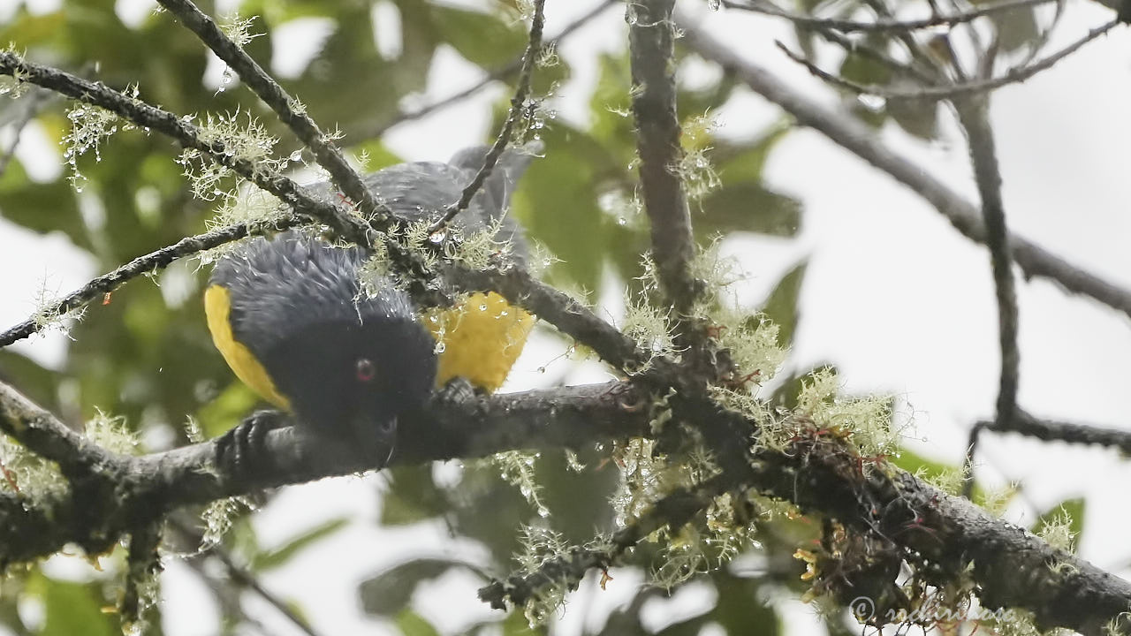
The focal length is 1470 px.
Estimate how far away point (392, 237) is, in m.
0.248
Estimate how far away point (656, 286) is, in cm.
27.8
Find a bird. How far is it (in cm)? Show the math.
Position in the image: (367, 324)
Endpoints: (229, 439), (538, 149)
Apparent size = √((538 − 229)² + (439 − 149)²) = 424 px
Actual size ≈ 10.0 cm
Distance from the camera = focal length × actual size ÷ apparent size = 1470 × 10.0 ÷ 424 = 34.7 cm
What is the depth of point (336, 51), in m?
0.384
